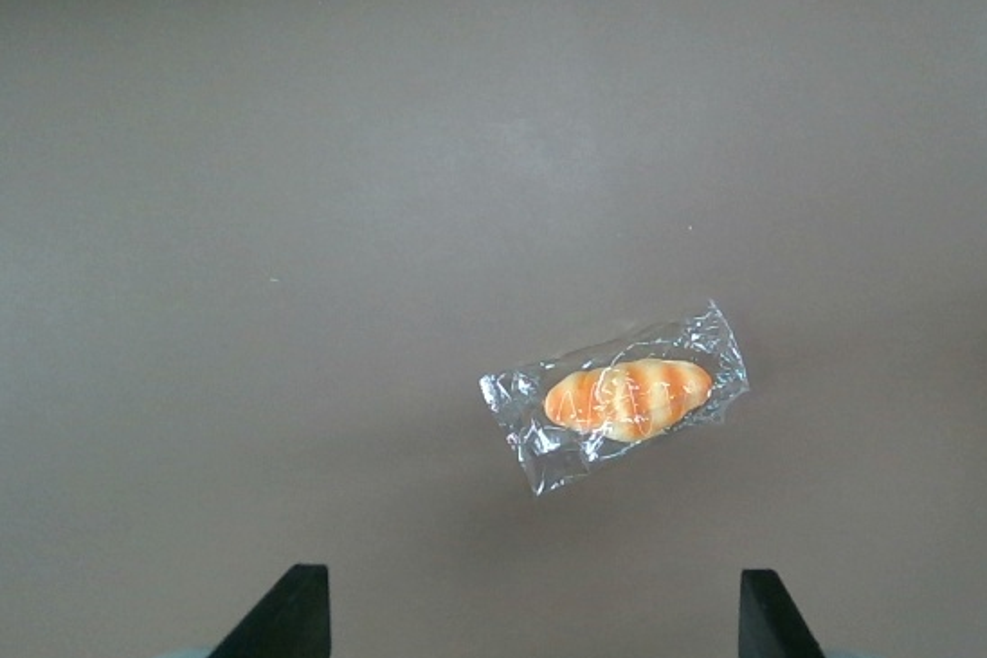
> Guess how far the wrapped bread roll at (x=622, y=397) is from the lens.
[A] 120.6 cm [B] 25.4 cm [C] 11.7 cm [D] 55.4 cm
[D] 55.4 cm
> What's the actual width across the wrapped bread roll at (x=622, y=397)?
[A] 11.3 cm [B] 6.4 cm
[B] 6.4 cm
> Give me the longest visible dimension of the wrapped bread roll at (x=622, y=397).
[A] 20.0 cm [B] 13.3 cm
[B] 13.3 cm
